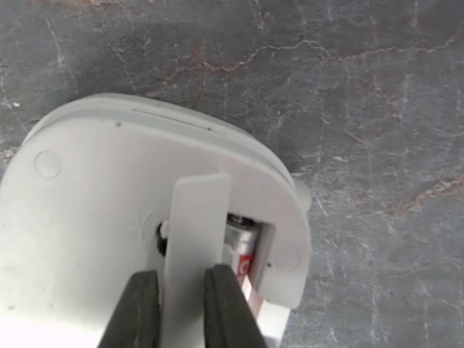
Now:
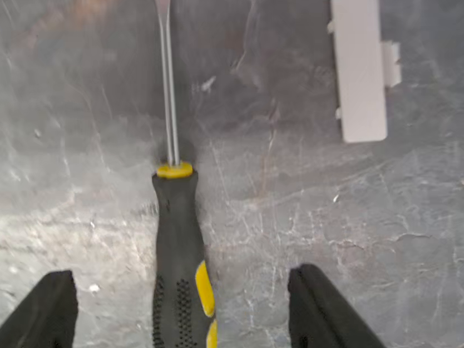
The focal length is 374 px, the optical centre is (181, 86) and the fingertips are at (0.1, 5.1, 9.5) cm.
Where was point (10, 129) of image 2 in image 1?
[378, 292]
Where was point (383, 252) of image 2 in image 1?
out of view
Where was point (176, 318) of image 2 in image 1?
out of view
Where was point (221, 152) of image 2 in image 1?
out of view
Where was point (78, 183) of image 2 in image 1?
out of view
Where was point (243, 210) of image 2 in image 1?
out of view
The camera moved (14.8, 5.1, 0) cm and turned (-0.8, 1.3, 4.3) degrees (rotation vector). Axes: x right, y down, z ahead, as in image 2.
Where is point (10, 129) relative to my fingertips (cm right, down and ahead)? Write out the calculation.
In image 1: (378, 292)
Lens distortion: small
Corrected for the turn = (378, 292) rotated by (0.8, -1.3, -4.3) degrees = (380, 268)
Disparity in x = 380 - 10 = 370 px
Pixels from centre = 380 - 181 = 199 px
Depth = (focal length · move right - pixels from centre · move ahead) / disparity = (374 · 14.8 - 199 · 0) / 370 = (5535.2 - 0) / 370 = 5535.2 / 370 = 15.0 cm
Right of the camera = (x - centre x) · depth / focal length = (10 - 181) · 15.0 / 374 = -6.9 cm
Down from the camera = (y - centre y) · depth / focal length = (129 - 86) · 15.0 / 374 = 1.7 cm
Offset = (right, down, depth) - fingertips = (-6.9, 1.7, 15.0) - (0.1, 5.1, 9.5) = (-7.0, -3.4, 5.5) cm
Between the fingers? no
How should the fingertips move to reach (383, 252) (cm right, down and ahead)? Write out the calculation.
In image 1: out of view, so can't triangulate
Depth by eye ≈ 16.7 cm
Right of the camera ≈ 9.0 cm
Down from the camera ≈ 6.9 cm
Offset = (right, down, depth) - fingertips = (9.0, 6.9, 16.7) - (0.1, 5.1, 9.5) = (8.9, 1.8, 7.2) cm
Between the fingers? no
